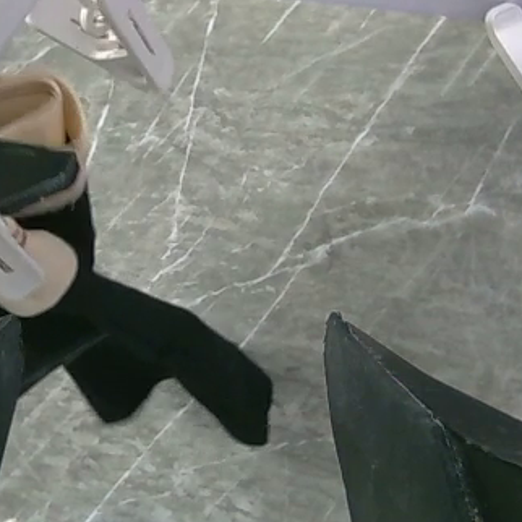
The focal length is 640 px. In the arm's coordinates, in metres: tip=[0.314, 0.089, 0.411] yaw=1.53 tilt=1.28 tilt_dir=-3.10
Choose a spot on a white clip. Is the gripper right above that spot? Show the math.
White clip: at (109, 38)
Going straight down, the gripper lands at: (328, 465)
Gap right in the image ≈ -0.034 m
Gap up in the image ≈ 0.119 m
Image right, in the arm's axes = (cos(yaw), sin(yaw)) = (cos(1.53), sin(1.53)) = (0.041, 0.999)
Image up, in the arm's axes = (-sin(yaw), cos(yaw)) = (-0.999, 0.041)
Move = gap right × image right + gap up × image up = -0.034 × (0.041, 0.999) + 0.119 × (-0.999, 0.041) = (-0.120, -0.029) m
New position = tip + move = (0.314, 0.089) + (-0.120, -0.029) = (0.194, 0.060) m
Length of the move = √((-0.120)² + (-0.029)²) = 0.123 m
Lined up (within 0.02 m)? 0.123 ≥ 0.02, so no
